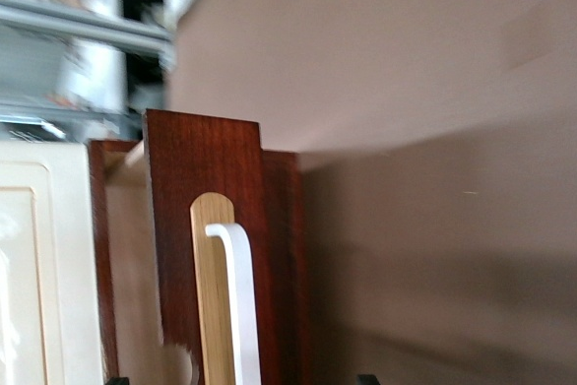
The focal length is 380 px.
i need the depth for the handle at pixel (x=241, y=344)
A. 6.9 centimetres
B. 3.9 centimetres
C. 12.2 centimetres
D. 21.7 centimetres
D. 21.7 centimetres
